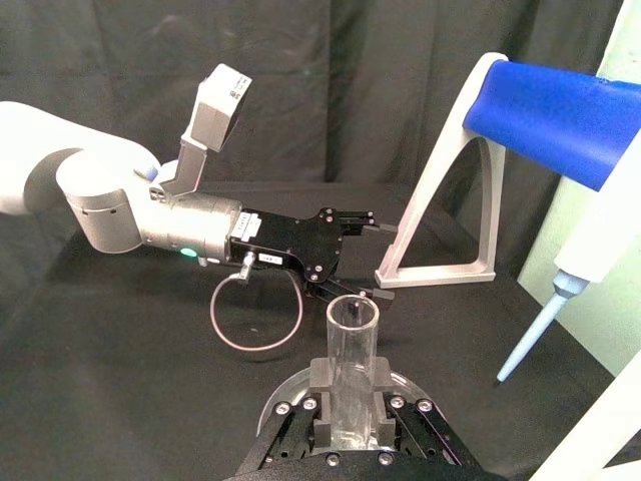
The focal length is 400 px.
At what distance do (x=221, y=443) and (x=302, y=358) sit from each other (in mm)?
110

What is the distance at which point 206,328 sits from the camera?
41.1 centimetres

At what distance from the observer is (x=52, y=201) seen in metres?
0.37

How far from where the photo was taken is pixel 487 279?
530 mm

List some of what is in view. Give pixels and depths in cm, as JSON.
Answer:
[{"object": "test tube", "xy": [352, 367], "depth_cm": 13.5}]

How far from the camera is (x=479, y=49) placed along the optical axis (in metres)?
0.70

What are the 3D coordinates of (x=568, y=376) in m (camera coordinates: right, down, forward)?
(0.250, 0.136, 0.392)

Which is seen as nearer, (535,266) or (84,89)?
(84,89)

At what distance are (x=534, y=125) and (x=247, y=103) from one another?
0.52m

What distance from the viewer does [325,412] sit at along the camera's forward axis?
136 mm

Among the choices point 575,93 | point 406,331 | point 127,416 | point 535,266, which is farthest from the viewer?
point 535,266

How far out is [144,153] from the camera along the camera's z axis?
14.89 inches

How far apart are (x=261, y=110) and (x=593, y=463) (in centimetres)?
66.6

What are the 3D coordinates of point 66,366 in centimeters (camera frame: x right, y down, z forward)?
(-23.1, 11.4, 35.6)

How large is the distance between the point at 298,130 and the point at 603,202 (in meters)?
0.58

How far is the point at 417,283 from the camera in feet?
1.66

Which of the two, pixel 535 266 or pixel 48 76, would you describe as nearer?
pixel 48 76

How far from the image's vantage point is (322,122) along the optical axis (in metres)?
0.74
